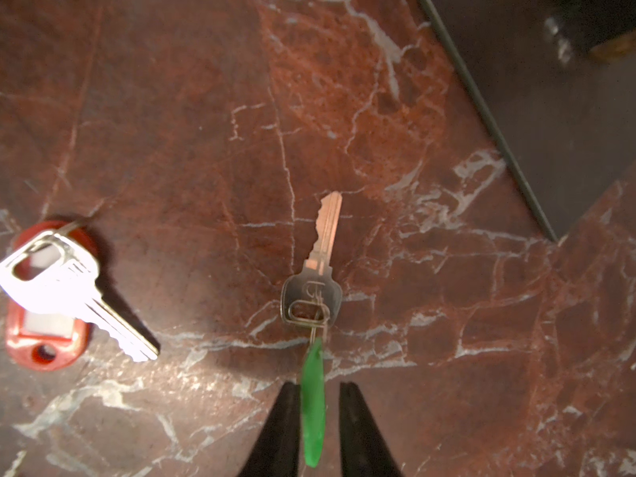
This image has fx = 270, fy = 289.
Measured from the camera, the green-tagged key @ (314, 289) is 11.1 centimetres away.
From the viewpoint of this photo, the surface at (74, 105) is 8.6 centimetres away.
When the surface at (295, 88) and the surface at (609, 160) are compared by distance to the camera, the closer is the surface at (295, 88).
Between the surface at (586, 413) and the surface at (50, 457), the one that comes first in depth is the surface at (50, 457).
